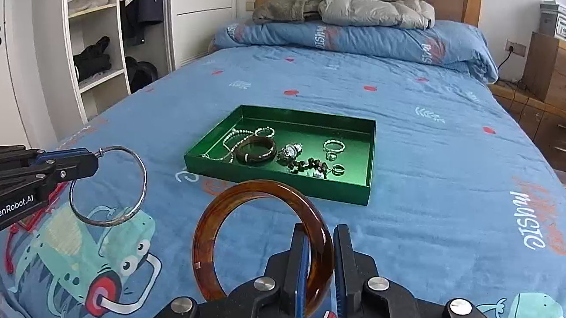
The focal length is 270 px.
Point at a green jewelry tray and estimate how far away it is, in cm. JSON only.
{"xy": [296, 126], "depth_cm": 55.7}
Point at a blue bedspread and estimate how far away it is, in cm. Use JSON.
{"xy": [468, 213], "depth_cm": 36.2}
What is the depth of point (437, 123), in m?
0.637
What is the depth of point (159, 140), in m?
0.497
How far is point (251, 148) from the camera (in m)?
0.479
